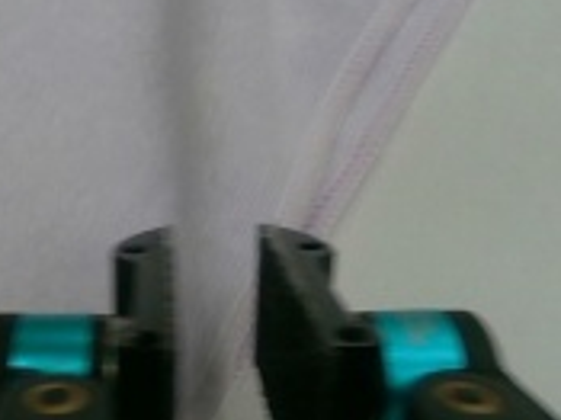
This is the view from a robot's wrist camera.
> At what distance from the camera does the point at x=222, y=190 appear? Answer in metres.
0.158
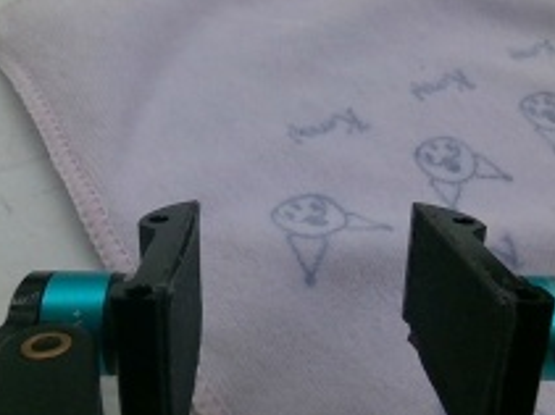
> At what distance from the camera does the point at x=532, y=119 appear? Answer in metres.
0.201
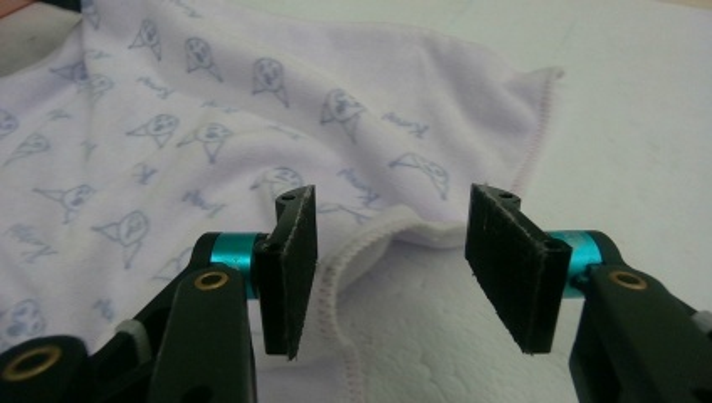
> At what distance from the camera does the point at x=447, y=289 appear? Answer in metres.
0.143
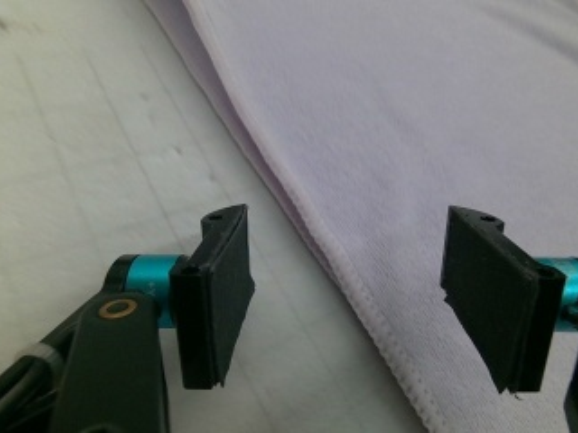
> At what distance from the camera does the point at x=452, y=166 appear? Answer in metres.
0.170
